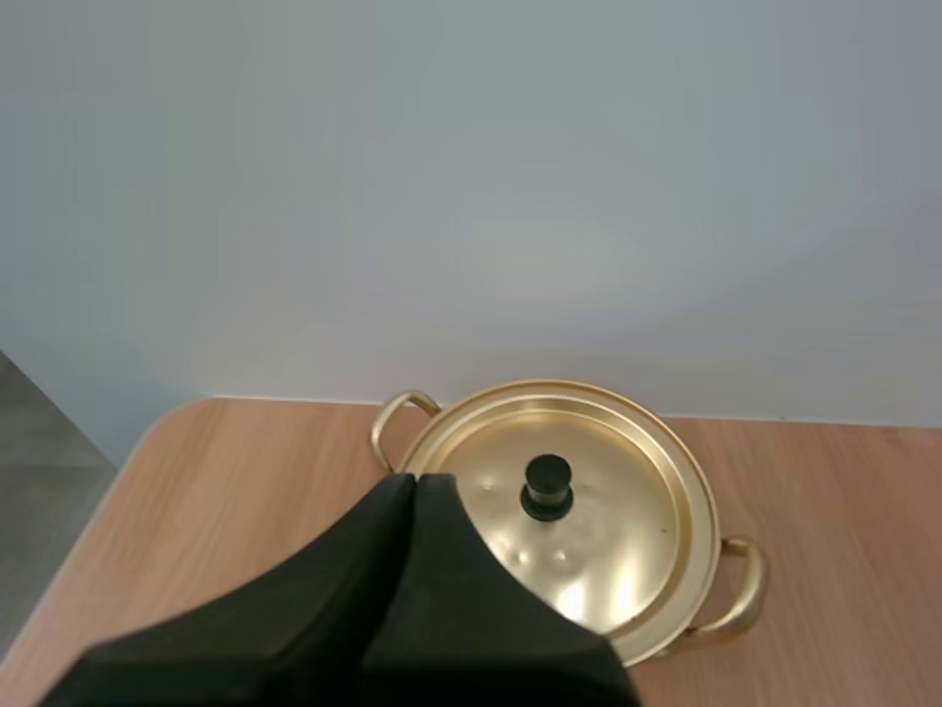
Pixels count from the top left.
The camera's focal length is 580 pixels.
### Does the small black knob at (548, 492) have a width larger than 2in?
no

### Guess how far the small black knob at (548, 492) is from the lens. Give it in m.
That's 0.281m.

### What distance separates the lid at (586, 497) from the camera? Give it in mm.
I'd say 303mm.

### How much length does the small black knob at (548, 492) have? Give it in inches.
1.4in end to end.

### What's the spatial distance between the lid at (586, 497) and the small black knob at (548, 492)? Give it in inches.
1.3in or so.

